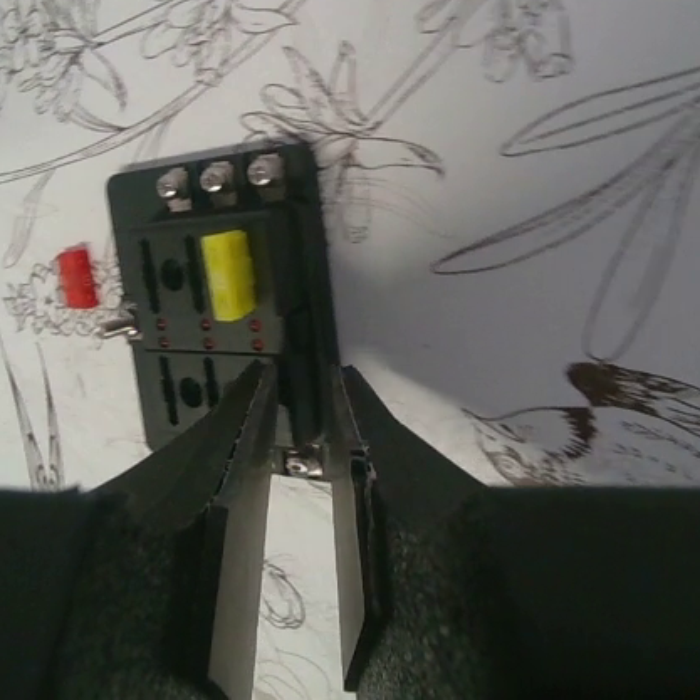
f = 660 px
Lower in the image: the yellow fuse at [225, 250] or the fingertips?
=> the fingertips
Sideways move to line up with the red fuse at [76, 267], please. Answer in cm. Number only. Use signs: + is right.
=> -7.0
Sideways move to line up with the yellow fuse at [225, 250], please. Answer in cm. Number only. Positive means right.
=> -1.3
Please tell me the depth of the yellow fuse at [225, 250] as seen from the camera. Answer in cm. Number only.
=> 14.3
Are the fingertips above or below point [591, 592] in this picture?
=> above
